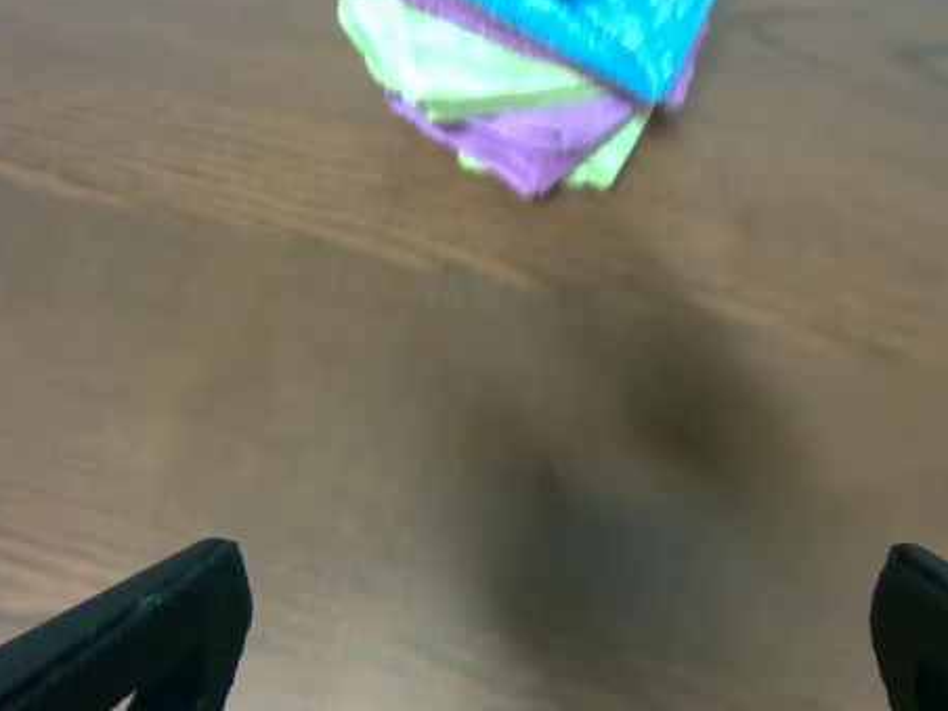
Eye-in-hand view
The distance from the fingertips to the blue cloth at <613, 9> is 27.8 centimeters.
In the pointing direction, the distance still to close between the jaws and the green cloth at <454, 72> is 27.0 centimeters.
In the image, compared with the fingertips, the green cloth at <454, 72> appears higher.
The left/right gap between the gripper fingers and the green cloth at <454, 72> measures 4.7 centimeters to the left.
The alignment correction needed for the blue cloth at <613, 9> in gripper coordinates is 2.7 centimeters to the right and 6.9 centimeters up.
